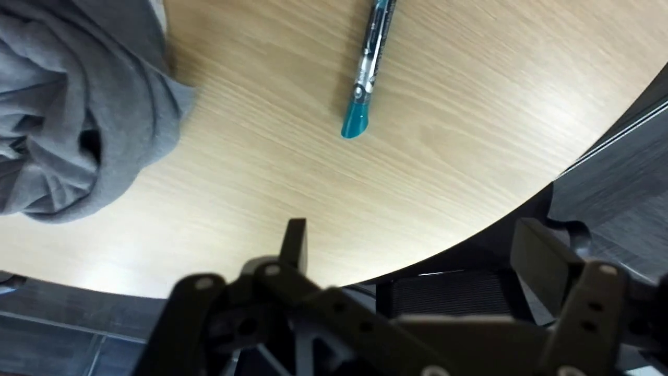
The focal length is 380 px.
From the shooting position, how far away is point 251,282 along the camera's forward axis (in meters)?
0.113

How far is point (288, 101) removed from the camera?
0.321 metres

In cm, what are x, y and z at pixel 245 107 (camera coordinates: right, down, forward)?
(-7.8, -7.0, 32.6)

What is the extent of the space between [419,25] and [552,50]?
4.13 inches

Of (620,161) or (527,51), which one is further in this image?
(620,161)

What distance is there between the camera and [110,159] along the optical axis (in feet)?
0.856

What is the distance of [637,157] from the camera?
52.87 inches

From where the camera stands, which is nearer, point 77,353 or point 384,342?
point 384,342

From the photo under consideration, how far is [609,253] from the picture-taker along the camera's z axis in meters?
1.774

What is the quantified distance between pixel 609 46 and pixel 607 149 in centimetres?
126.2

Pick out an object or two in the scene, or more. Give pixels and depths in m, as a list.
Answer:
- crumpled grey sweatshirt (104, 115): 0.234 m
- marker (367, 62): 0.278 m

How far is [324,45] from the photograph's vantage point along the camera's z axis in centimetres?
28.4

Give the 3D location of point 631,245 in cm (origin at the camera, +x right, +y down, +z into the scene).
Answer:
(132.3, 25.1, 172.2)

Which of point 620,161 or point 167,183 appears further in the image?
point 620,161

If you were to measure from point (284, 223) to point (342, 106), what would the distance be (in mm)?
180

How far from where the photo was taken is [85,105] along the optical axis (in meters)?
0.225

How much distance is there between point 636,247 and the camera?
5.692 ft

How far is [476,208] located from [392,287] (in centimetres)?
71.0
